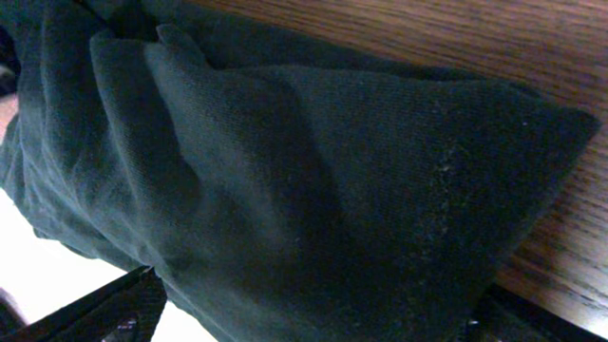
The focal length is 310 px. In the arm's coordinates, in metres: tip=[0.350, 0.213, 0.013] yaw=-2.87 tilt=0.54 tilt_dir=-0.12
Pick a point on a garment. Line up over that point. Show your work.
Garment: at (313, 162)
Spot straight below the gripper: (300, 283)
Offset right in the picture ≈ 0.008 m
Offset up in the picture ≈ 0.039 m
Picture right, in the arm's axes = (cos(yaw), sin(yaw)) = (cos(-2.87), sin(-2.87)) = (-0.963, -0.268)
Picture up, in the arm's axes = (-sin(yaw), cos(yaw)) = (0.268, -0.963)
Move = offset right * picture right + offset up * picture up = 0.008 * (-0.963, -0.268) + 0.039 * (0.268, -0.963) = (0.003, -0.040) m
New position = tip + move = (0.350, 0.213) + (0.003, -0.040) = (0.353, 0.173) m
Length of the move = sqrt(0.003^2 + (-0.040)^2) = 0.040 m
Lined up before the move (within 0.02 m)? 0.040 >= 0.02, so no
